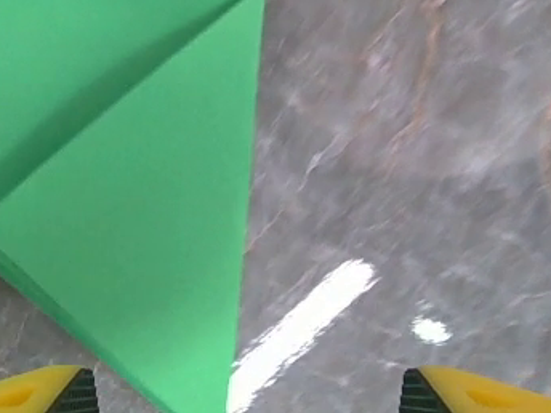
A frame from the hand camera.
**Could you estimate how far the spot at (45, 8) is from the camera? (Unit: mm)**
140 mm.

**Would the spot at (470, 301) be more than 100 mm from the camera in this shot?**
Yes.

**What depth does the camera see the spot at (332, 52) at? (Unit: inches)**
8.4 in.

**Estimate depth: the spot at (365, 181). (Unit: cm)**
21.5 cm.

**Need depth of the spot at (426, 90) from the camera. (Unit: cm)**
22.9 cm.

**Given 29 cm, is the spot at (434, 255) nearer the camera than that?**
Yes.

